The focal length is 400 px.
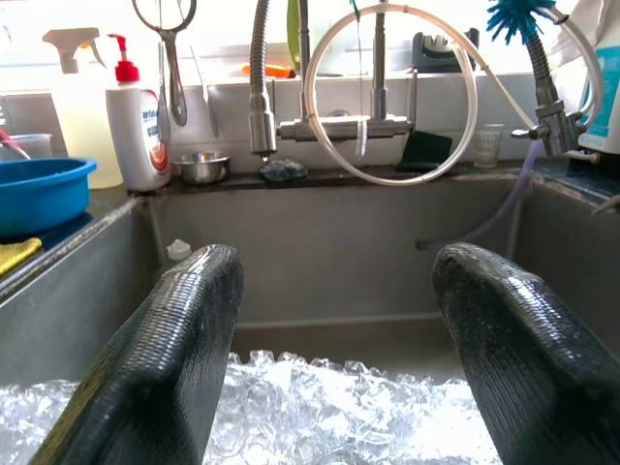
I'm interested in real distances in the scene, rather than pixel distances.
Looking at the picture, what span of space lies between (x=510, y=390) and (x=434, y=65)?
0.589 metres

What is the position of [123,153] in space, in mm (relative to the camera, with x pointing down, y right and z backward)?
(-100, -245, -495)

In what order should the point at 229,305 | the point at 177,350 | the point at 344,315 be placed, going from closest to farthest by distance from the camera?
1. the point at 177,350
2. the point at 229,305
3. the point at 344,315

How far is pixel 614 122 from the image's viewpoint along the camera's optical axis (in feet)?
1.508

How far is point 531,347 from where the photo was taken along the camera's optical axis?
0.060 meters

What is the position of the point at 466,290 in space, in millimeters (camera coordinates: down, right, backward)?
(13, 33, -83)

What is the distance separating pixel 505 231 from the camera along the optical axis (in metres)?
0.560

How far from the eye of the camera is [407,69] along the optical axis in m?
0.569

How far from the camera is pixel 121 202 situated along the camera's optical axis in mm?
481

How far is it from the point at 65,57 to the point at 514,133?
56.2 cm

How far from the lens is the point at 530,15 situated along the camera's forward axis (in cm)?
35.4

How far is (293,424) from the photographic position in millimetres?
121

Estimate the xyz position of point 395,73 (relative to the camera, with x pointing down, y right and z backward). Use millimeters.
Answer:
(-223, 117, -542)

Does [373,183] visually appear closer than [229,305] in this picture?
No

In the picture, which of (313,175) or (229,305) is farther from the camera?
(313,175)

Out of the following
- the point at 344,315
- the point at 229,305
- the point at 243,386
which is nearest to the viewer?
the point at 229,305

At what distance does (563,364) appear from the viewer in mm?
55

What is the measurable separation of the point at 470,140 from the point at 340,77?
0.670 ft

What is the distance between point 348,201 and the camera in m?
0.544

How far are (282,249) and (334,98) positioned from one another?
0.233 meters

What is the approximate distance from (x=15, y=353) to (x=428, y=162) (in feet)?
1.696

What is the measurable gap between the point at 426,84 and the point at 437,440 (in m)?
0.520
